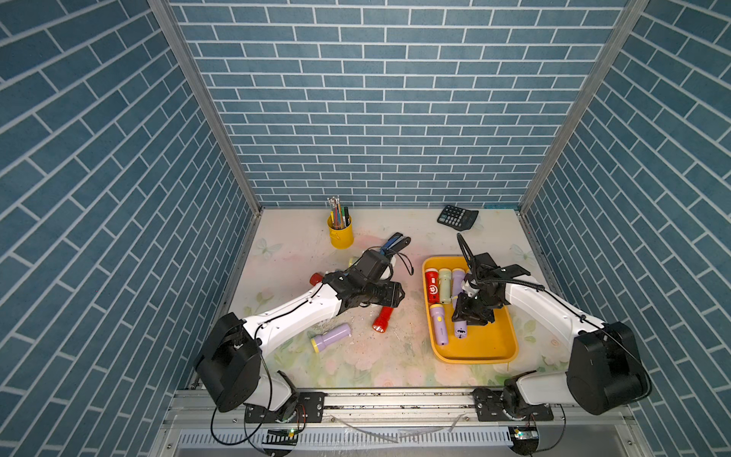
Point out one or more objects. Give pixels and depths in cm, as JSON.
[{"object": "red flashlight with white logo", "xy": [431, 275], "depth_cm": 98.7}, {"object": "green flashlight", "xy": [445, 275], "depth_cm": 98.2}, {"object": "black desk calculator", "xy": [459, 219], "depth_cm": 117.5}, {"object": "pens in cup", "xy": [340, 218], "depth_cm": 105.3}, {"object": "yellow pen holder cup", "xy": [342, 239], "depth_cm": 105.3}, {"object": "aluminium front rail", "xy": [354, 424], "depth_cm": 73.4}]
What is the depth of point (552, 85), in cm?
89.1
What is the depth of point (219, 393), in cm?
42.0
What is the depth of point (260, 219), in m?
1.205
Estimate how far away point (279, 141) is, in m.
1.033
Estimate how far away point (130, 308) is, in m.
0.632
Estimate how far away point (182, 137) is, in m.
0.812
